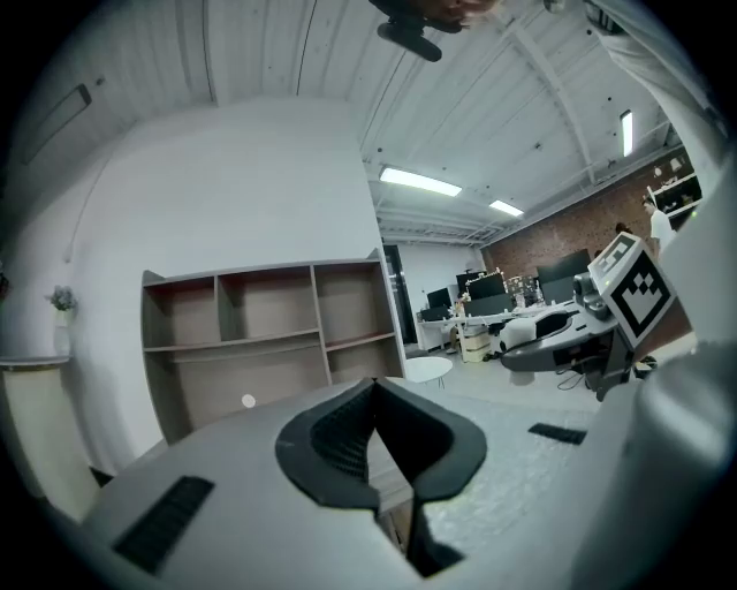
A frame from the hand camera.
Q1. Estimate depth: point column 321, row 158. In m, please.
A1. 0.829 meters

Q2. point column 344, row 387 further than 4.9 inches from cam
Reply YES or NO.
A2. NO

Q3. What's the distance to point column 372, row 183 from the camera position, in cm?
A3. 222.9 centimeters

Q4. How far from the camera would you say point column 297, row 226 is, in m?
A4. 0.699 meters

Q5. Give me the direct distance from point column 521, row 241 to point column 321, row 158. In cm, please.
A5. 582.6 centimeters

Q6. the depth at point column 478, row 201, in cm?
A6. 293.4 centimeters

